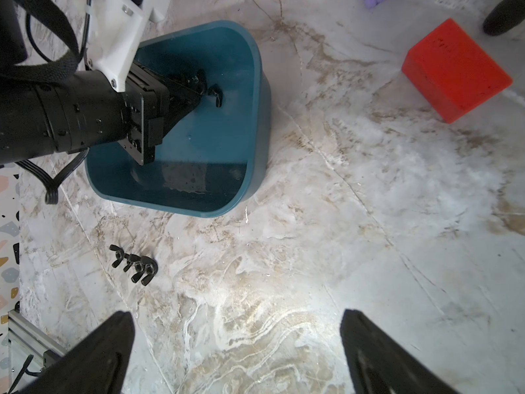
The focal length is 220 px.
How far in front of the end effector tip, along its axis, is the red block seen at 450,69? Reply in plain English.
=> The red block seen at 450,69 is 4.2 inches ahead.
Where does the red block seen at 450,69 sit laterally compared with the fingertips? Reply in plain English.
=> Just about 5.6 inches to the right.
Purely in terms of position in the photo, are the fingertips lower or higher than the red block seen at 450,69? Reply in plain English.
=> In the photo, the fingertips appear lower than the red block seen at 450,69.
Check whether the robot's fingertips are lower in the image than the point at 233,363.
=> No.
